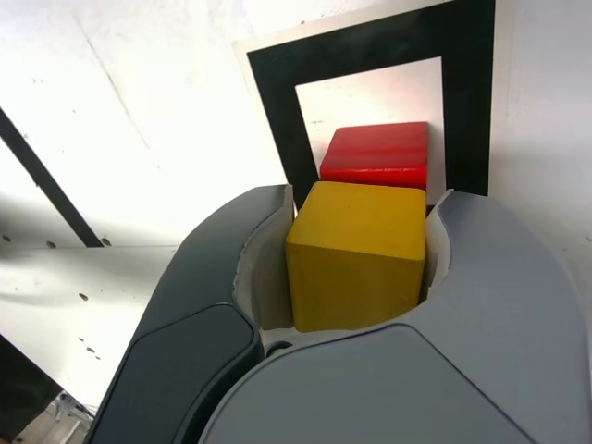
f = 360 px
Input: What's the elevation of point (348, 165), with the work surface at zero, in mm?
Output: 36
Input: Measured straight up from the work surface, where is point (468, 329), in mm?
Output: 116
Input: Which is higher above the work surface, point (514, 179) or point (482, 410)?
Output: point (482, 410)
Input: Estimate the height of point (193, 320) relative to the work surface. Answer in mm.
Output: 122
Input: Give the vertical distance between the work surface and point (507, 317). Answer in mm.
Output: 112
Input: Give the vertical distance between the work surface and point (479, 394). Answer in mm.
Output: 128
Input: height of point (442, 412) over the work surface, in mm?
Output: 132
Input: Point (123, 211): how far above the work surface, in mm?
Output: 0
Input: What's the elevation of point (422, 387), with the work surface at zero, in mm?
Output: 129
